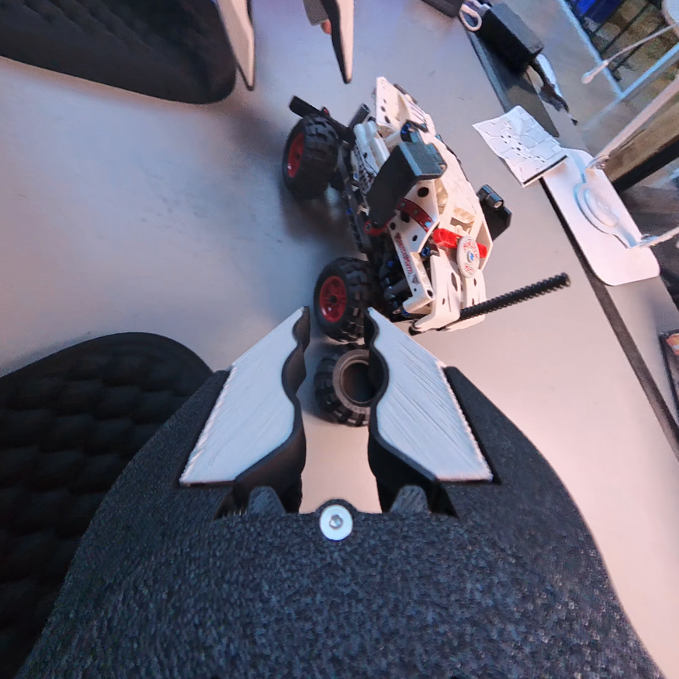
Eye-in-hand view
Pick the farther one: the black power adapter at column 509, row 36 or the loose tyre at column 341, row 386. the black power adapter
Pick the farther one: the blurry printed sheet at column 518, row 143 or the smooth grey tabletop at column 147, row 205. the blurry printed sheet
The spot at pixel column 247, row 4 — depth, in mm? 188 millimetres
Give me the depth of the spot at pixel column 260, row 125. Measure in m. 0.253 metres
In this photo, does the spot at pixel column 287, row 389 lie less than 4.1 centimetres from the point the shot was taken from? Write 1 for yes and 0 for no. 0
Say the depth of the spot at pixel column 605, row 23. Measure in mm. 3140 millimetres
